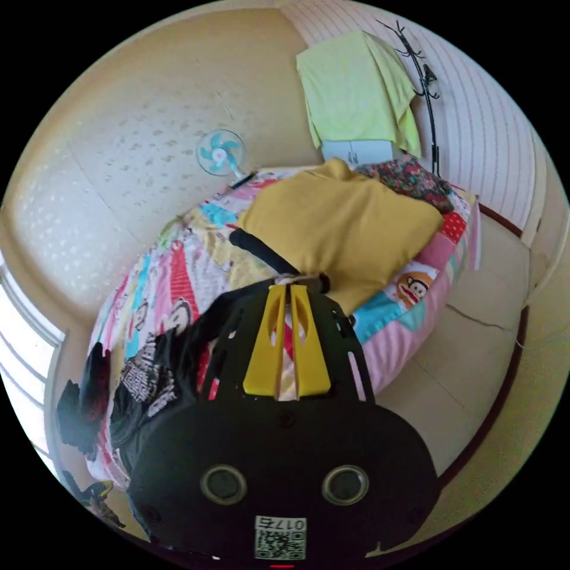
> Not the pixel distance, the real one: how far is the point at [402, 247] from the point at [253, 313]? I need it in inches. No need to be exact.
8 inches
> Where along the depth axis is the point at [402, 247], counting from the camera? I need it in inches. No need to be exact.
7 inches
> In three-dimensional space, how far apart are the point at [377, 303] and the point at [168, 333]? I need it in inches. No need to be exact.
19 inches
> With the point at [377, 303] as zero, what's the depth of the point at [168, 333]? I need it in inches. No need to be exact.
5 inches
